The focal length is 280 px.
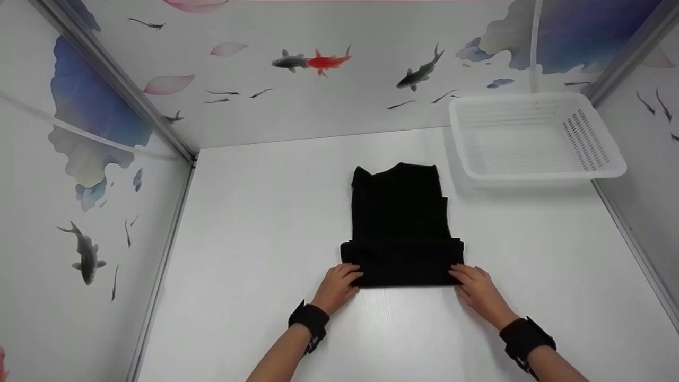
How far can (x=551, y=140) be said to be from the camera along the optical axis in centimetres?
77.6

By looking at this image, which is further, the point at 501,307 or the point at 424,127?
the point at 424,127

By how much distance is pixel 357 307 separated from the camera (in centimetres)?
62.7

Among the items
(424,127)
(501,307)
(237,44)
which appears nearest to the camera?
(501,307)

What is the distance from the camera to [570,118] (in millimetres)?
756

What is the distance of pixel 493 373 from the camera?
54.5cm

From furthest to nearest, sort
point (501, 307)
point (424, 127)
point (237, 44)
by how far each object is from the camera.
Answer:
point (424, 127) > point (237, 44) > point (501, 307)

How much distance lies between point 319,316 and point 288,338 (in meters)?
0.079

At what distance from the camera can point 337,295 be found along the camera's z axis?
22.59 inches

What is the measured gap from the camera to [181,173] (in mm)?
924

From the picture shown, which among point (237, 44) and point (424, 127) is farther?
point (424, 127)

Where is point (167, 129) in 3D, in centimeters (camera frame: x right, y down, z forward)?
(-49.5, -18.0, 83.3)

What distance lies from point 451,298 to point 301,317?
1.101 feet

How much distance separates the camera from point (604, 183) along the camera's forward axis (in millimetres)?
780

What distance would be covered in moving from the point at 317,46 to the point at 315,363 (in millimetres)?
695

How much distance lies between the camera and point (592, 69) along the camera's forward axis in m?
0.714

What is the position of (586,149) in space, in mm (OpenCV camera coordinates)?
(633, -102, 706)

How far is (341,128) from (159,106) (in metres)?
0.509

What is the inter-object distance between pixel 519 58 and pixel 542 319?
59.8cm

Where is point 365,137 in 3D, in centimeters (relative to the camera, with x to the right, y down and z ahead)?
(9.7, -16.4, 87.8)

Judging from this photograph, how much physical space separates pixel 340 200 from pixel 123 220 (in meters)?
0.536

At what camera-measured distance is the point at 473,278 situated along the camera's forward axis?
0.570m
